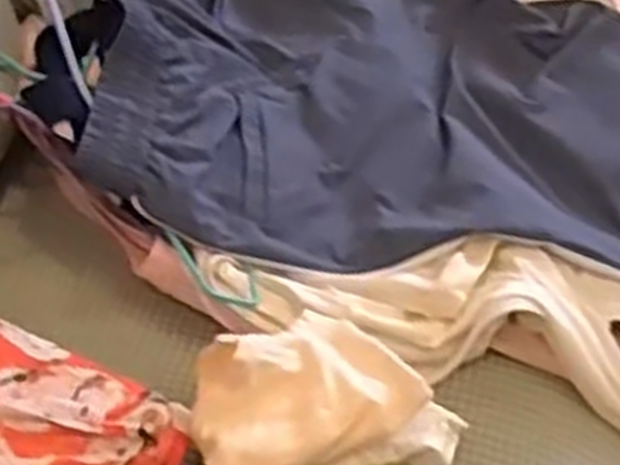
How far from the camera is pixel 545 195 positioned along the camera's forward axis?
0.784m

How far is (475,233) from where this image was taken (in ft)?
2.500

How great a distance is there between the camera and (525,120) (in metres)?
0.837

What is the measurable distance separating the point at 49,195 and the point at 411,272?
0.296m

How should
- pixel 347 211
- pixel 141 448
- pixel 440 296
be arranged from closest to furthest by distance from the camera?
pixel 141 448 < pixel 440 296 < pixel 347 211

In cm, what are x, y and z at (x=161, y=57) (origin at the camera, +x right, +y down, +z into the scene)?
(-11.2, -13.2, 81.8)

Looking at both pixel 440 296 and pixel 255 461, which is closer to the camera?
pixel 255 461

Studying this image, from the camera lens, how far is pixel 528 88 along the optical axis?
88.9 cm

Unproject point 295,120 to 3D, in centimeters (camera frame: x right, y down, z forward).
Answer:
(-1.2, -8.7, 84.3)

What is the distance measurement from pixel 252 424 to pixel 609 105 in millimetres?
428

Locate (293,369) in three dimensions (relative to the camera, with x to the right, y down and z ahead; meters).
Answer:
(-0.009, 0.079, 0.630)

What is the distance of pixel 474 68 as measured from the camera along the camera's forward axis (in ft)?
2.955

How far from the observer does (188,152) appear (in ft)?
2.476

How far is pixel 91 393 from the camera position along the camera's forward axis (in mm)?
624

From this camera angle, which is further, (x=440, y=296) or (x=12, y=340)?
(x=440, y=296)

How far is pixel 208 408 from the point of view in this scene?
61.6cm

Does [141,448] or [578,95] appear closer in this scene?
[141,448]

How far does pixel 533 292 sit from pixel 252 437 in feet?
0.718

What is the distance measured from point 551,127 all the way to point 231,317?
1.021ft

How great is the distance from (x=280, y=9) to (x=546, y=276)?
1.158ft

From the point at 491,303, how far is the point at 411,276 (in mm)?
62

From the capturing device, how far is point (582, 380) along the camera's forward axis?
28.02 inches

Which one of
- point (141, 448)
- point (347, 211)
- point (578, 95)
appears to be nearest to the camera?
point (141, 448)
